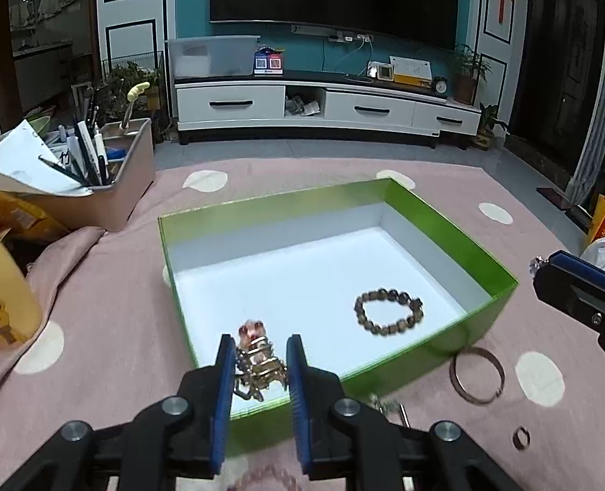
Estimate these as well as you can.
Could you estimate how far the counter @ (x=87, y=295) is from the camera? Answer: Depth: 28.6 centimetres.
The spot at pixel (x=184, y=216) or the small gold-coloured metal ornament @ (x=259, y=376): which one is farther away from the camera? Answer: The farther one is the spot at pixel (x=184, y=216).
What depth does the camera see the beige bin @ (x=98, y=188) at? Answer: 33.4 centimetres or so.
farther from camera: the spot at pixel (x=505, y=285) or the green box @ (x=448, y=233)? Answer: It's the green box @ (x=448, y=233).
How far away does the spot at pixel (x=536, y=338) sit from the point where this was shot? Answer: Roughly 29.8 centimetres from the viewpoint.
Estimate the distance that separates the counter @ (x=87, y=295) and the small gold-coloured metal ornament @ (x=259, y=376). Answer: Approximately 26.6 centimetres.
